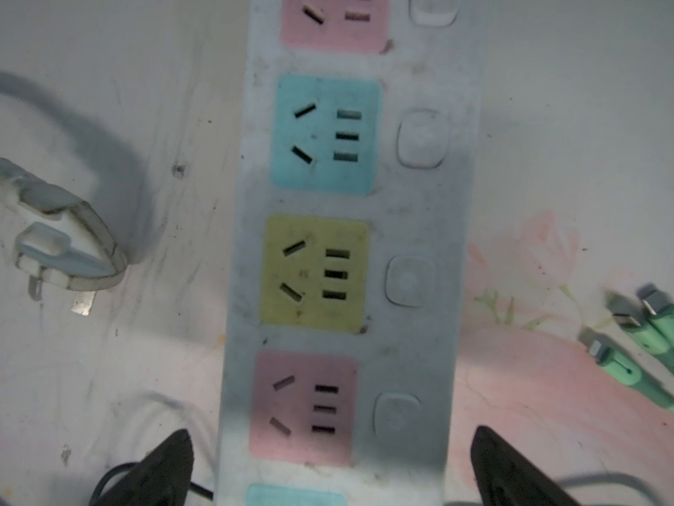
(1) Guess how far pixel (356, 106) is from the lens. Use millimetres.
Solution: approx. 93 mm
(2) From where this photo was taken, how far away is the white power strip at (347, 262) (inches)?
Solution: approx. 3.5 in
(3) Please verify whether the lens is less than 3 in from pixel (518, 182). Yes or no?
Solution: no
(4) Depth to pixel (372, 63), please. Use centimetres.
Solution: approx. 9.4 cm
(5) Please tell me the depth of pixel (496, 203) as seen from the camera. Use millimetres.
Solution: approx. 126 mm
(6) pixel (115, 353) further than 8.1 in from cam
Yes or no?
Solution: no
